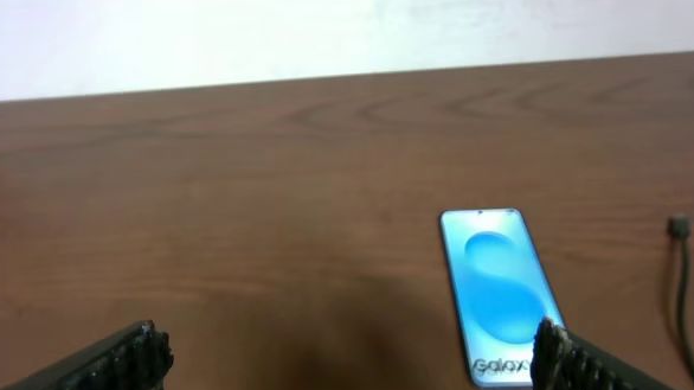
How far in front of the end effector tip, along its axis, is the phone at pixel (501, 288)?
The phone at pixel (501, 288): 17.3 centimetres.
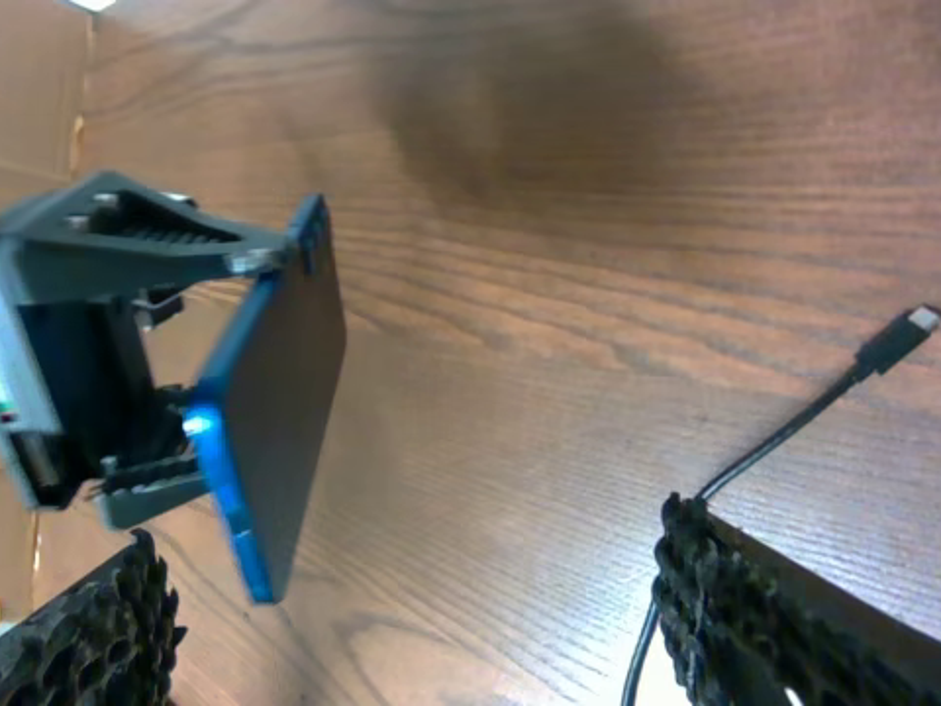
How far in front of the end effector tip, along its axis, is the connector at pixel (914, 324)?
The connector at pixel (914, 324): 15.3 centimetres.
